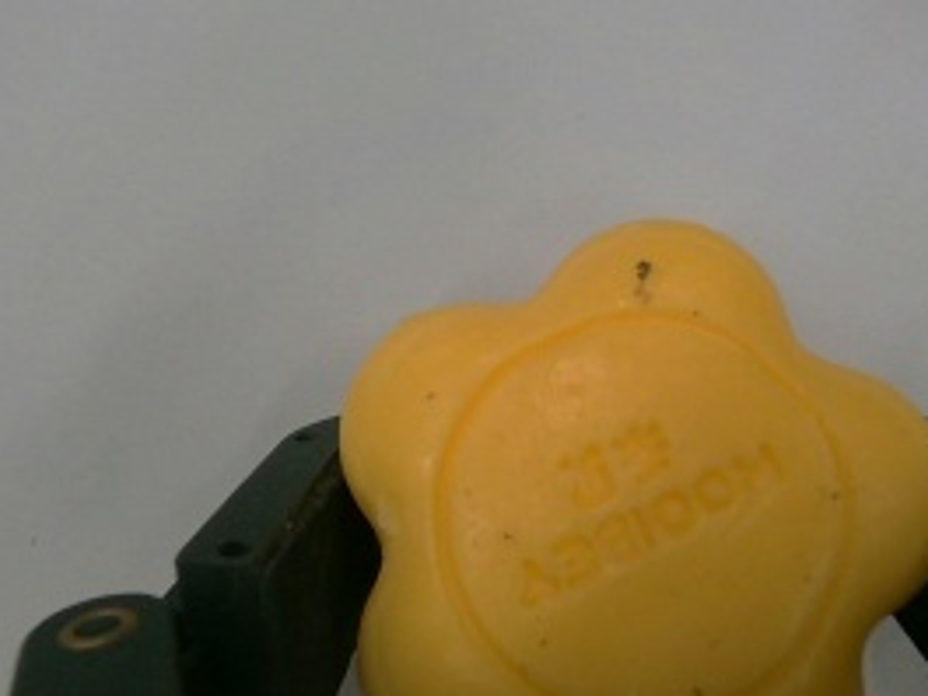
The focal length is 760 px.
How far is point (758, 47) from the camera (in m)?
0.123
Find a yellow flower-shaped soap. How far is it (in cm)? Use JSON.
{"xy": [653, 494], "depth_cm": 6.1}
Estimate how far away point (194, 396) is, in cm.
11.2
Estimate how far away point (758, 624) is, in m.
0.061
